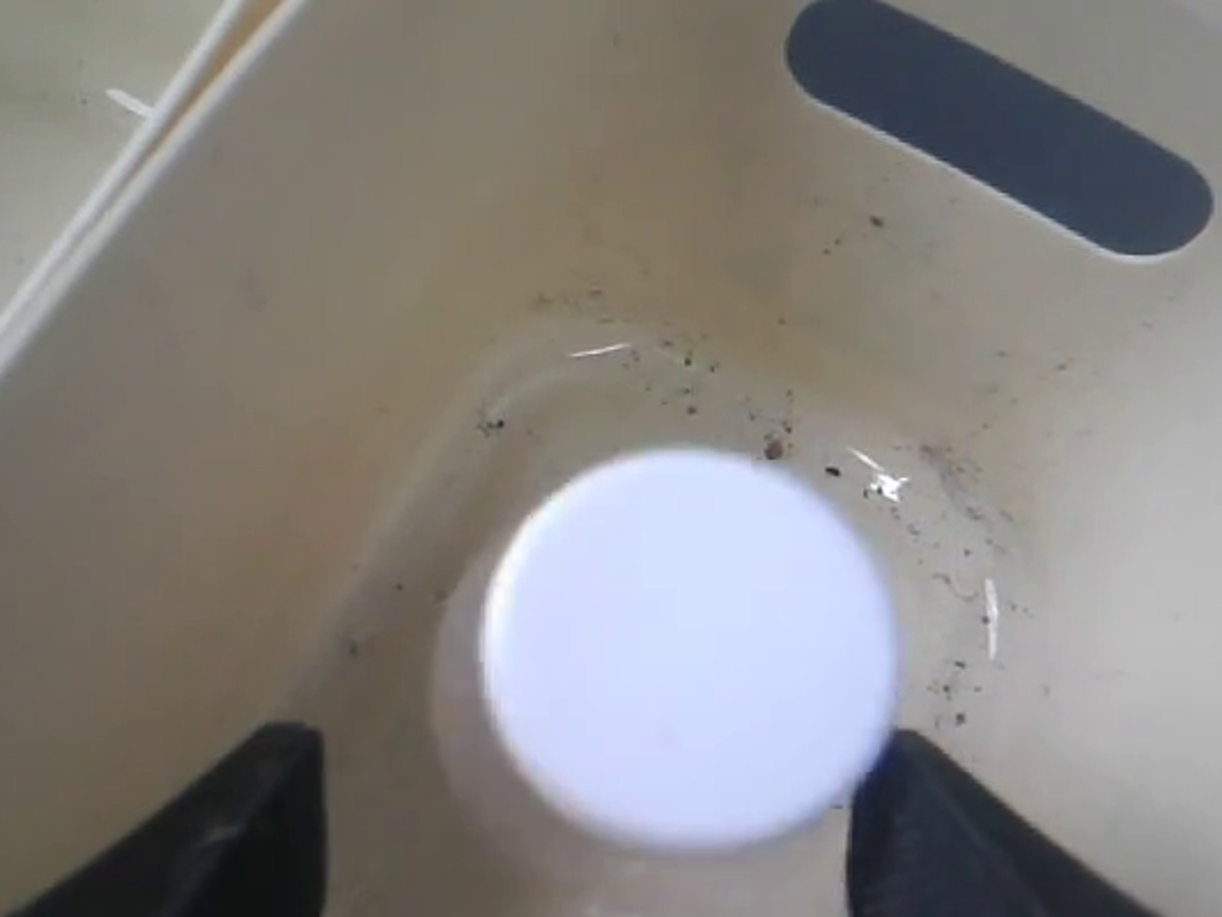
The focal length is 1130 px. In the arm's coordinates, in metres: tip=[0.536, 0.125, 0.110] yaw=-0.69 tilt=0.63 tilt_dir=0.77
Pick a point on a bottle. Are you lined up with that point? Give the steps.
Bottle: at (685, 646)
Spot straight below the gripper: (596, 804)
Error right in the picture ≈ 0.006 m
Error up in the picture ≈ 0.014 m
Picture right, in the arm's axes = (cos(yaw), sin(yaw)) = (cos(-0.69), sin(-0.69)) = (0.771, -0.637)
Picture up, in the arm's axes = (-sin(yaw), cos(yaw)) = (0.637, 0.771)
Move = error right × picture right + error up × picture up = 0.006 × (0.771, -0.637) + 0.014 × (0.637, 0.771) = (0.014, 0.007) m
Target = tip + move = (0.536, 0.125) + (0.014, 0.007) = (0.550, 0.132) m
Distance to move = √(0.014² + 0.007²) = 0.016 m
Lined up (within 0.02 m)? 0.016 < 0.02, so yes
